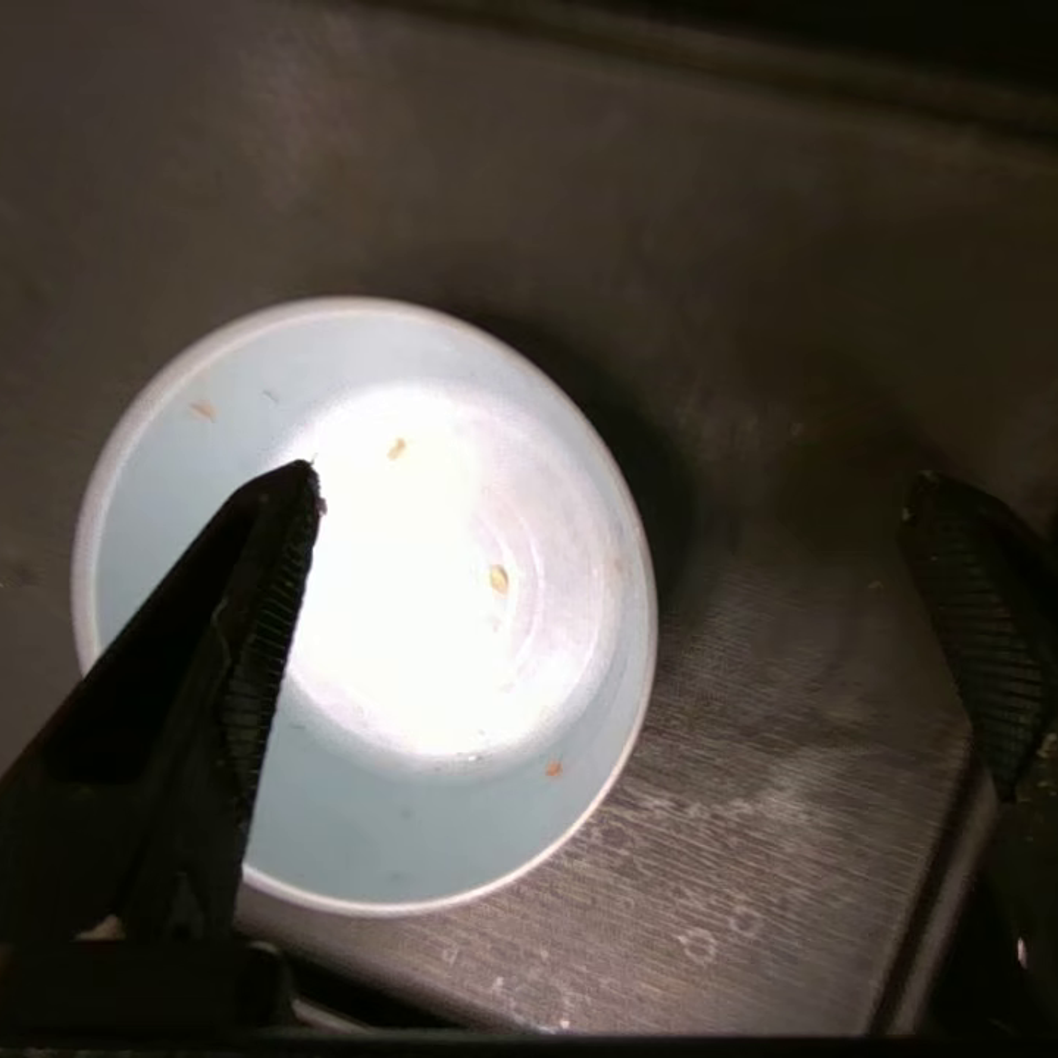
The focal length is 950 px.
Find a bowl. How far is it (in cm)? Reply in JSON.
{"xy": [470, 670], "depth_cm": 23.3}
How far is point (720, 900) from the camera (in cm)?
22.2
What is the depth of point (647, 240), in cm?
21.8
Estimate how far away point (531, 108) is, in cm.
22.1
